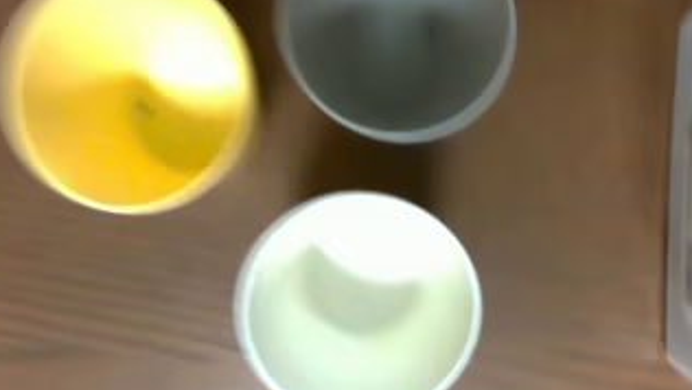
> What's the range from the camera to pixel x=467, y=75 (millimeters)? Format: JSON
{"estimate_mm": 292}
> Between pixel x=572, y=248 and pixel x=189, y=23, which is at greater depth? Format: JSON
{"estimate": "pixel x=572, y=248"}
> Not the pixel distance, the real one: how far is pixel x=414, y=222 from pixel x=189, y=23 (millimeters)? Format: JSON
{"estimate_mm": 110}
> Give me the direct distance from pixel x=572, y=248 to pixel x=228, y=7. Answer in millimeters. Format: JSON
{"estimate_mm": 184}
> Camera distance of pixel x=414, y=222 (millimeters)? Format: JSON
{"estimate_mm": 279}
> How far away does pixel x=12, y=23 sit from the point where this was shot (millimeters)? Format: JSON
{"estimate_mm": 319}
